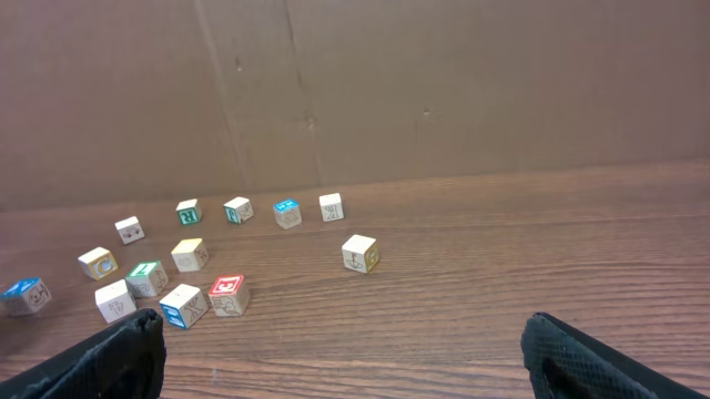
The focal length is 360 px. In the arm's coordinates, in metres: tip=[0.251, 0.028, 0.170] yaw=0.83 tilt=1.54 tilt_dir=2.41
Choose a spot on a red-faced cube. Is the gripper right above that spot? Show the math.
Red-faced cube: pixel (230, 292)
Where the gripper would land: below the picture
Gap right in the picture ≈ -0.148 m
Gap up in the picture ≈ 0.213 m
Picture right, in the arm's axes = (cos(yaw), sin(yaw)) = (cos(0.83), sin(0.83)) = (0.675, 0.738)
Picture up, in the arm's axes = (-sin(yaw), cos(yaw)) = (-0.738, 0.675)
Move = gap right * picture right + gap up * picture up = -0.148 * (0.675, 0.738) + 0.213 * (-0.738, 0.675) = (-0.257, 0.035) m
Goal = tip + move = (0.251, 0.028) + (-0.257, 0.035) = (-0.006, 0.063) m
Distance to move = sqrt((-0.257)^2 + 0.035^2) = 0.259 m
Lined up (within 0.02 m)? 0.259 >= 0.02, so no
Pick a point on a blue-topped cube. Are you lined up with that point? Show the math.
Blue-topped cube: pixel (286, 212)
Where the gripper would land: below the picture
Gap right in the picture ≈ -0.120 m
Gap up in the picture ≈ 0.386 m
Picture right, in the arm's axes = (cos(yaw), sin(yaw)) = (cos(0.83), sin(0.83)) = (0.675, 0.738)
Picture up, in the arm's axes = (-sin(yaw), cos(yaw)) = (-0.738, 0.675)
Move = gap right * picture right + gap up * picture up = -0.120 * (0.675, 0.738) + 0.386 * (-0.738, 0.675) = (-0.366, 0.172) m
Goal = tip + move = (0.251, 0.028) + (-0.366, 0.172) = (-0.115, 0.200) m
Distance to move = sqrt((-0.366)^2 + 0.172^2) = 0.404 m
Lined up (within 0.02 m)? 0.404 >= 0.02, so no
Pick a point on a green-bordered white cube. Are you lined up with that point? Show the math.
Green-bordered white cube: pixel (146, 278)
Where the gripper would land: below the picture
Gap right in the picture ≈ -0.266 m
Gap up in the picture ≈ 0.260 m
Picture right, in the arm's axes = (cos(yaw), sin(yaw)) = (cos(0.83), sin(0.83)) = (0.675, 0.738)
Picture up, in the arm's axes = (-sin(yaw), cos(yaw)) = (-0.738, 0.675)
Move = gap right * picture right + gap up * picture up = -0.266 * (0.675, 0.738) + 0.260 * (-0.738, 0.675) = (-0.371, -0.021) m
Goal = tip + move = (0.251, 0.028) + (-0.371, -0.021) = (-0.120, 0.007) m
Distance to move = sqrt((-0.371)^2 + (-0.021)^2) = 0.372 m
Lined up (within 0.02 m)? 0.372 >= 0.02, so no
